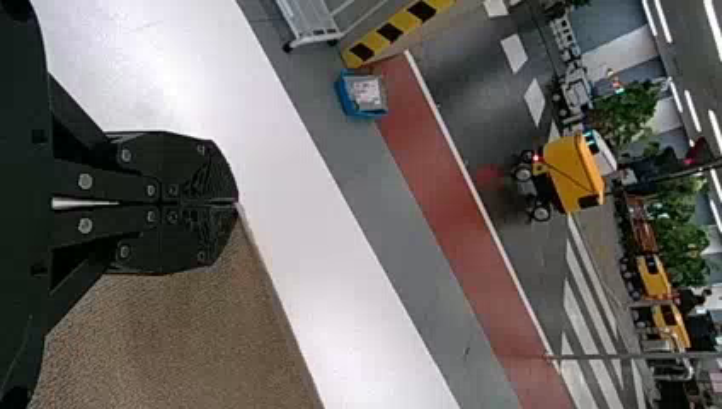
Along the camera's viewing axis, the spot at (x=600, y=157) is 611.7 cm out.
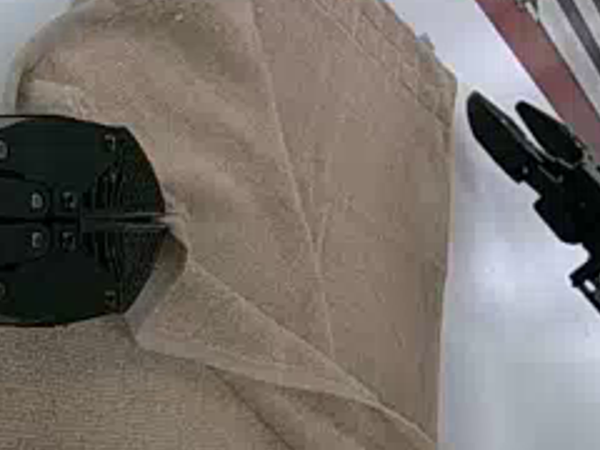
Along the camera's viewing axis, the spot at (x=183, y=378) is 26.6 cm out.
